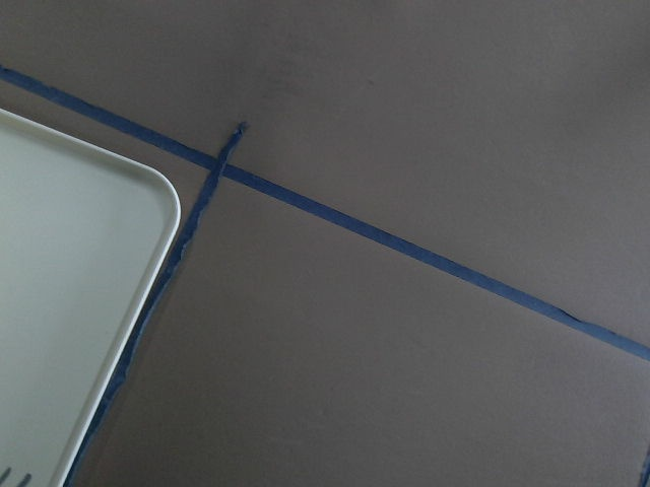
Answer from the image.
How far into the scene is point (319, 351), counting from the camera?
I'd estimate 0.344 m.
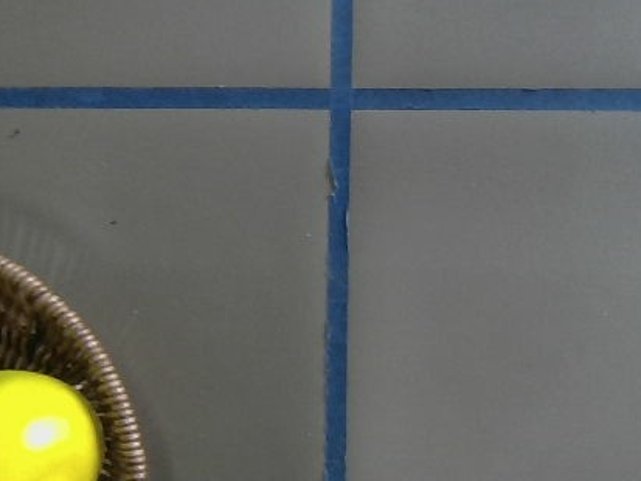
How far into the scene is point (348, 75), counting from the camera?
I'd estimate 0.342 m.
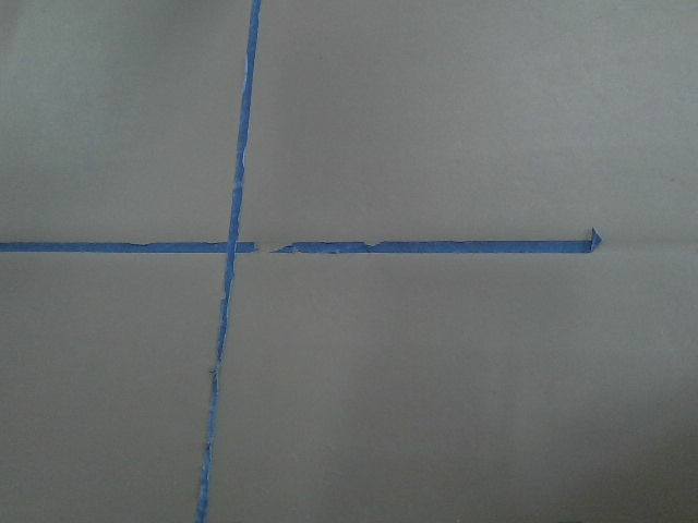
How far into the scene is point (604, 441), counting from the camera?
I'd estimate 0.358 m.
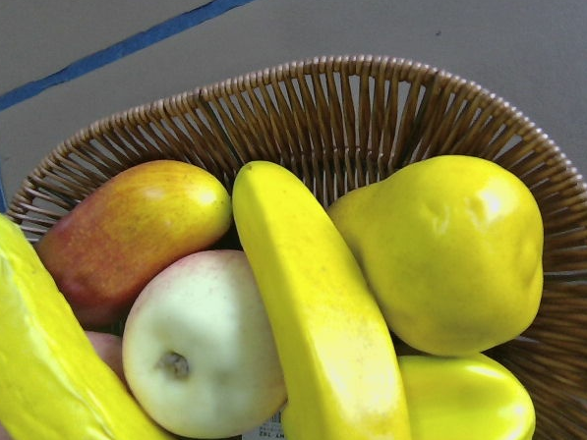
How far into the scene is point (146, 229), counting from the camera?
I'd estimate 0.208 m.
